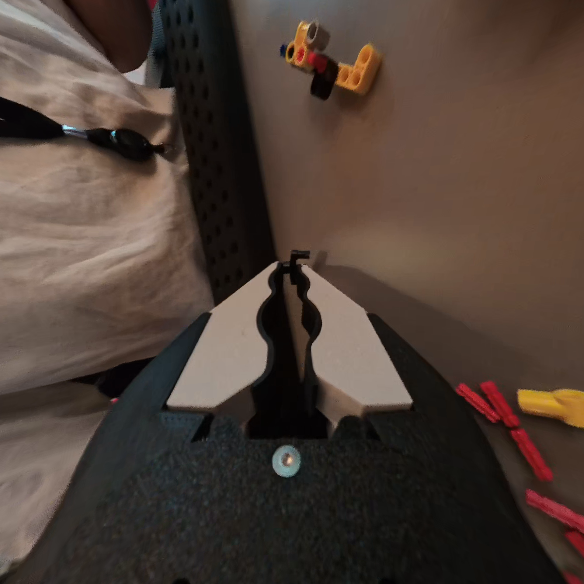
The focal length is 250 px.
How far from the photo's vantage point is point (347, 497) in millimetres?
45

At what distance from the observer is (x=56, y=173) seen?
0.203 m

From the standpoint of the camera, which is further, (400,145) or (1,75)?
(1,75)

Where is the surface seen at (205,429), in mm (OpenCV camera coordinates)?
(-21, 34, 60)

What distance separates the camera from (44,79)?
21.3 cm

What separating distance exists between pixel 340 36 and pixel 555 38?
0.303 feet

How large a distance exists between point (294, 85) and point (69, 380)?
12.10 inches

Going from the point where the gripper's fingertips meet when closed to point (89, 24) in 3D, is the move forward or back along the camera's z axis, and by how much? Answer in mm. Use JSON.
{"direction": "forward", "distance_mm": 146}

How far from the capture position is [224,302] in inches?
3.97

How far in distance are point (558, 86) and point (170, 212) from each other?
0.844ft

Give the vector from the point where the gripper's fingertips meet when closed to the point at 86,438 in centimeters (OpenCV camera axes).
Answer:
(-18.3, 14.6, 6.7)

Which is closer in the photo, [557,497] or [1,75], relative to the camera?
[557,497]

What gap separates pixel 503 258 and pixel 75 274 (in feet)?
0.897

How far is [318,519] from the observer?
4.2cm

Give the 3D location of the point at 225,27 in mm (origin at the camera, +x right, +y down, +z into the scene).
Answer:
(-51, -205, 190)

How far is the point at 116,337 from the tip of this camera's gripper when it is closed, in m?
0.191

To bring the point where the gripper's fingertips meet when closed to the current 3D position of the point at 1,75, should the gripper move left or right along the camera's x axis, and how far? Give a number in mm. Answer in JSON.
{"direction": "left", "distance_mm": 233}

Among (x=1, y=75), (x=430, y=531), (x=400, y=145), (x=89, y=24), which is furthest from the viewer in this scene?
(x=89, y=24)

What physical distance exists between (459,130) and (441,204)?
2.6 centimetres

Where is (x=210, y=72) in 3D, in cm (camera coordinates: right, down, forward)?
(-6.4, -17.1, 19.1)

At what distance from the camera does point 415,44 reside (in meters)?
0.098

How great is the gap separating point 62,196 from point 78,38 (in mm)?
197

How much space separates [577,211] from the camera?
0.234 ft

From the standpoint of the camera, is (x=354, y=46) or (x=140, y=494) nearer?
(x=140, y=494)

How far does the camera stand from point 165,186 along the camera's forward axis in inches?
9.56

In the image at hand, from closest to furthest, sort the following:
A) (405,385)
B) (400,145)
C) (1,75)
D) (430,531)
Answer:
(430,531)
(405,385)
(400,145)
(1,75)

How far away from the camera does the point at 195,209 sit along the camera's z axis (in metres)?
0.253
